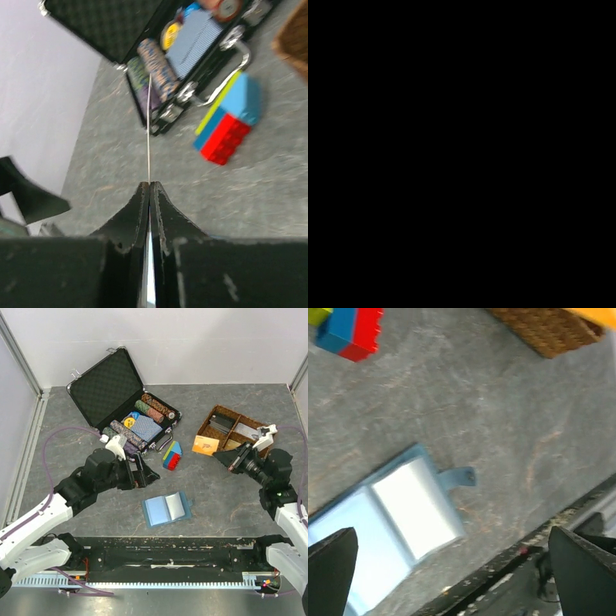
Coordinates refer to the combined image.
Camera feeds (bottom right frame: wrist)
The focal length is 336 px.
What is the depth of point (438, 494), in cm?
33.8
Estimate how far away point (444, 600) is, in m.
0.37
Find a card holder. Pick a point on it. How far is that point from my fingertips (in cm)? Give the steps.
Where the fingertips would meet: at (452, 536), depth ≈ 14.9 cm
Card holder: at (387, 524), depth ≈ 30.9 cm
Forward = object depth - fingertip depth = 30.9 - 14.9 = 16.0 cm
Right of the fingertips ≈ -6.2 cm
Down from the fingertips ≈ 0.9 cm
Distance = √(forward² + right² + down²) = √(16.0² + (-6.2)² + 0.9²) = 17.2 cm
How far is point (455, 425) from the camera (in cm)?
37.6
